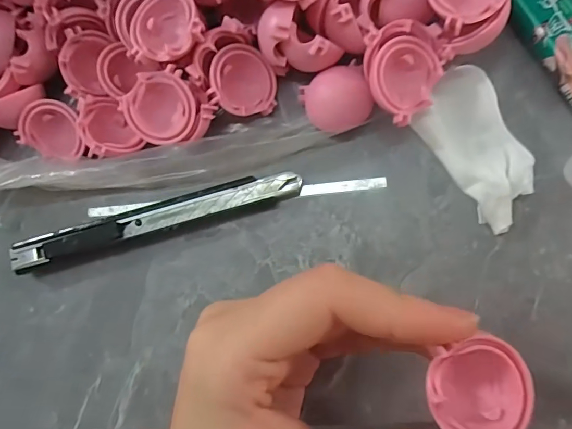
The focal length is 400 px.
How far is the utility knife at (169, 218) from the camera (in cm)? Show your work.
Edges: (10, 259), (301, 176)
Actual span across the line of sight ~ 13.5 cm
Span in the image = sqrt((301 - 10)**2 + (259 - 176)**2) = 303 px
Depth = focal length * actual span / span in the image = 400 * 13.5 / 303 = 17.8 cm
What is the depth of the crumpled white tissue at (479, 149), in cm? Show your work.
Edges: (444, 72), (530, 194)
Actual span across the line of sight ~ 6.1 cm
Span in the image = sqrt((530 - 444)**2 + (194 - 72)**2) = 149 px
Depth = focal length * actual span / span in the image = 400 * 6.1 / 149 = 16.4 cm
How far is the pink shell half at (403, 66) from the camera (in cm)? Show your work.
Edges: (403, 19), (403, 126)
Actual span across the line of sight ~ 4.2 cm
Span in the image = 126 - 19 = 107 px
Depth = focal length * actual span / span in the image = 400 * 4.2 / 107 = 15.7 cm
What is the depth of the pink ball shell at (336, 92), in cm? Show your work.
Edges: (305, 110), (369, 88)
Actual span across the line of sight ~ 2.9 cm
Span in the image = sqrt((369 - 305)**2 + (110 - 88)**2) = 68 px
Depth = focal length * actual span / span in the image = 400 * 2.9 / 68 = 17.1 cm
